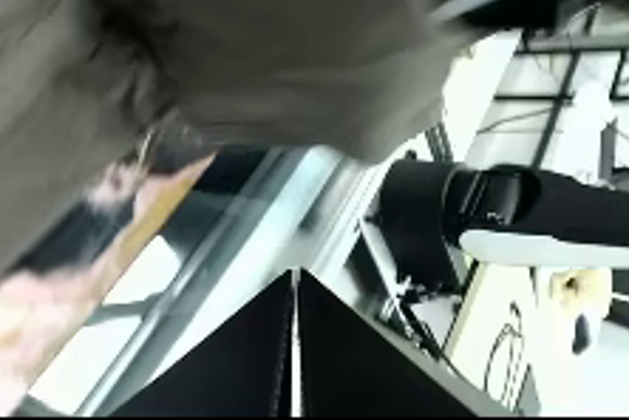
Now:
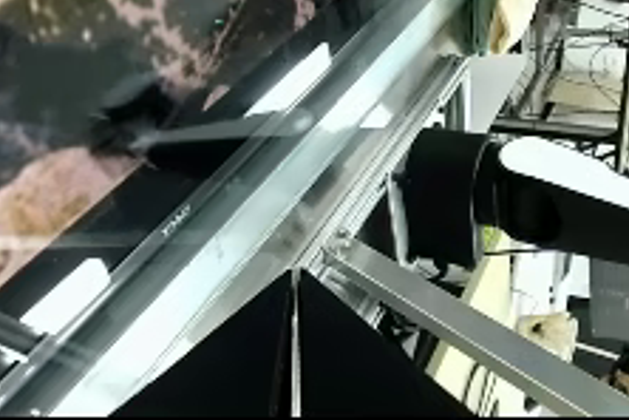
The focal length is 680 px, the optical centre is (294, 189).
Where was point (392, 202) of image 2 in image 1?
[369, 240]
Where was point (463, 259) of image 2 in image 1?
[447, 279]
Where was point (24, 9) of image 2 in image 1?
out of view
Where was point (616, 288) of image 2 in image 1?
out of view
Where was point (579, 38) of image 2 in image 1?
out of view
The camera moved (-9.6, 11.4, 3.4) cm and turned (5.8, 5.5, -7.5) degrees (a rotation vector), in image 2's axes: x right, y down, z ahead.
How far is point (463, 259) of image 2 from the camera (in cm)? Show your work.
Match in image 1: (447, 279)
Lens distortion: small
With the camera's turn undone = (447, 279) rotated by (-5.8, -5.5, 7.5) degrees = (365, 363)
Shift in y = 363 − 259 = 104 px
Pixels from centre = 363 − 189 = 174 px
Depth = (focal length × move down − pixels from centre × move ahead) / shift = (680 × 11.4 − 174 × 3.4) / 104 = (7752 − 591.6) / 104 = 7160.4 / 104 = 68.8 cm
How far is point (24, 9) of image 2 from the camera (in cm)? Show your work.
Match in image 1: out of view, so can't triangulate
Depth ≈ 30.9 cm
